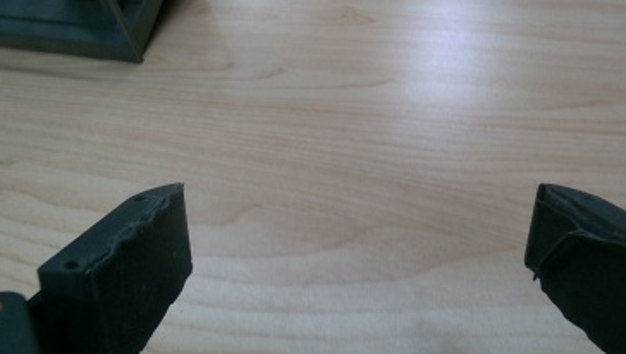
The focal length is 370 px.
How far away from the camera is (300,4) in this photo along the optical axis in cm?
27.4

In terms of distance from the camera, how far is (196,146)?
0.643 feet

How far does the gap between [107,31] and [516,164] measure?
256 millimetres

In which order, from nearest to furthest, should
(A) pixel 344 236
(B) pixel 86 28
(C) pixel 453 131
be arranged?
(A) pixel 344 236 < (C) pixel 453 131 < (B) pixel 86 28

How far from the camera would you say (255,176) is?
0.593 feet

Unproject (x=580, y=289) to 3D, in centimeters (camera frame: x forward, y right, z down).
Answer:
(7.2, 5.3, 2.2)

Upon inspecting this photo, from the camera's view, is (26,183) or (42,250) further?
(26,183)

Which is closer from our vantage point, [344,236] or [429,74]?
[344,236]

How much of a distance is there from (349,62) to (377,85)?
1.05 inches

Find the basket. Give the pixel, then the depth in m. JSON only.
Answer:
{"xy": [73, 12], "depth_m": 0.257}

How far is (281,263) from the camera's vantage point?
0.152m

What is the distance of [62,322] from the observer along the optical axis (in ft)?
0.202

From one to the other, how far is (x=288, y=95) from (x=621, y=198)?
168 mm

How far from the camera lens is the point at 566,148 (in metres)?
0.173

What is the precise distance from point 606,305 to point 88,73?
0.932 ft

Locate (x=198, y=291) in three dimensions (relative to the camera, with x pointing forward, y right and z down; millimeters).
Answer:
(149, -45, 45)

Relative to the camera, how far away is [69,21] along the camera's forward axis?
25.6 cm

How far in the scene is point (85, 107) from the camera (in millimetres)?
224
